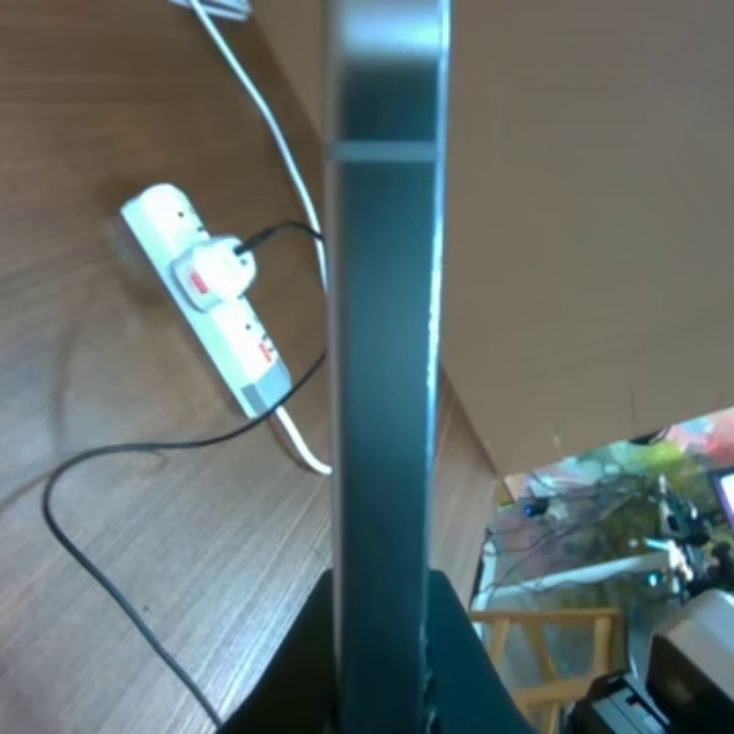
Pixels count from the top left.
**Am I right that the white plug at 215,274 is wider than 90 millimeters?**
No

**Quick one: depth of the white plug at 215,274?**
I'd say 0.509 meters.

